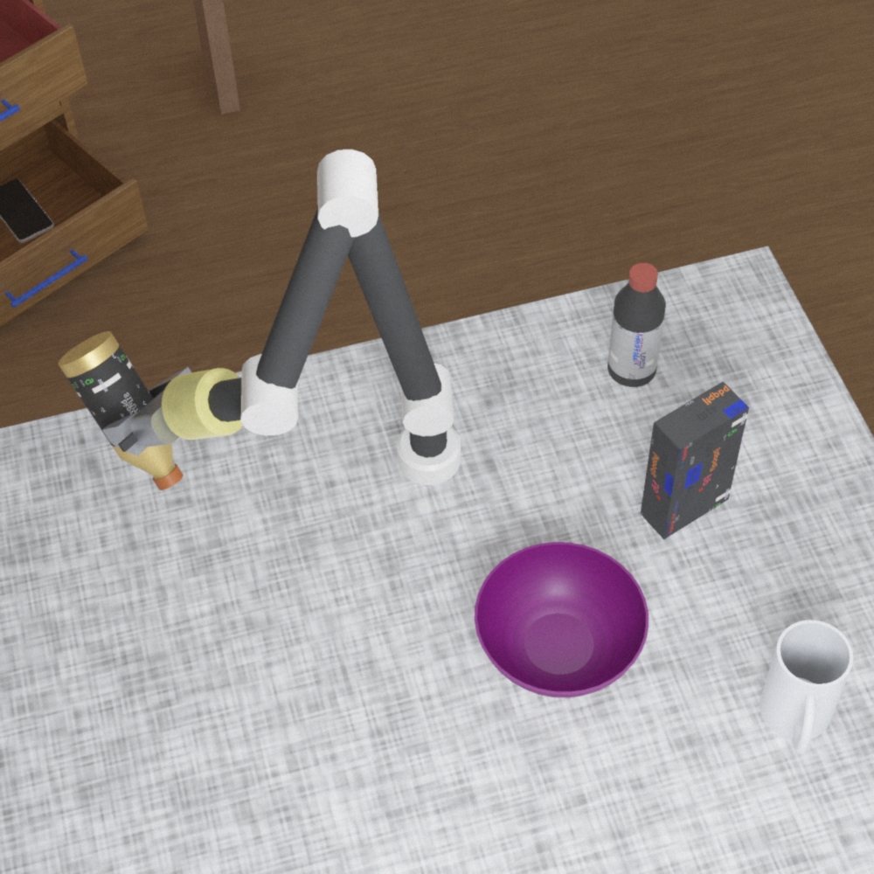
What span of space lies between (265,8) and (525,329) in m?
1.863

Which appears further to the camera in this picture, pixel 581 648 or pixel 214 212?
pixel 214 212

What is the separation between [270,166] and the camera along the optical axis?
326.0 cm

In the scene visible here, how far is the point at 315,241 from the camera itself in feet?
4.818

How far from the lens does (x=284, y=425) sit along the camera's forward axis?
1.538 metres

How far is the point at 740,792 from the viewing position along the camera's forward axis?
1.580m

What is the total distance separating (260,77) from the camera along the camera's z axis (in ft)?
11.191

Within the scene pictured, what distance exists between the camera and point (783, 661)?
161.0cm

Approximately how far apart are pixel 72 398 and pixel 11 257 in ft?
0.898

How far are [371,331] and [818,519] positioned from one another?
1.385 metres

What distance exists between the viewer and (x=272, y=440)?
1833 mm

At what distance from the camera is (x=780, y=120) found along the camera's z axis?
330.8 cm

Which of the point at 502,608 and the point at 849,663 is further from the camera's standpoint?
the point at 502,608

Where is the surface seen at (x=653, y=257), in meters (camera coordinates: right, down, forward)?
(0.407, -0.338, 3.101)

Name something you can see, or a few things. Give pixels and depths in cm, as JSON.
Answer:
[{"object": "box", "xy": [693, 459], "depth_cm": 164.7}]

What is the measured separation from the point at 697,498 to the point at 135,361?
1512 millimetres

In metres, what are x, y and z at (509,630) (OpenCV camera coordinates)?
(0.073, 0.197, 1.676)

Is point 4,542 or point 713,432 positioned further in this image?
point 4,542
